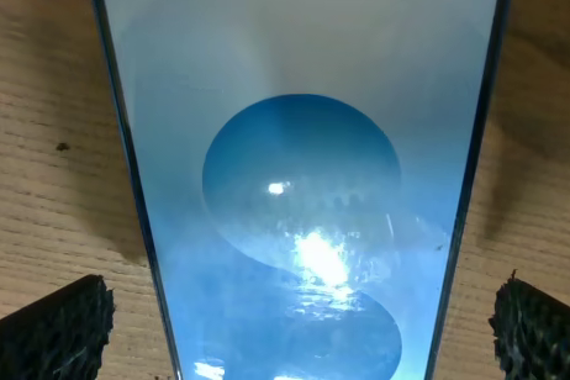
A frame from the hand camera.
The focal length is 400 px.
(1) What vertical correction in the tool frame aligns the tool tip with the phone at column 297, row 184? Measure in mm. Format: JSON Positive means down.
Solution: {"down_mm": -28}
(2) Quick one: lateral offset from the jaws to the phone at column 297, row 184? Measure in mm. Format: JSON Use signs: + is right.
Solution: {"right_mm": -1}
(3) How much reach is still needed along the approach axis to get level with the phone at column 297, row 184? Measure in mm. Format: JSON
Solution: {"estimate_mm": 7}
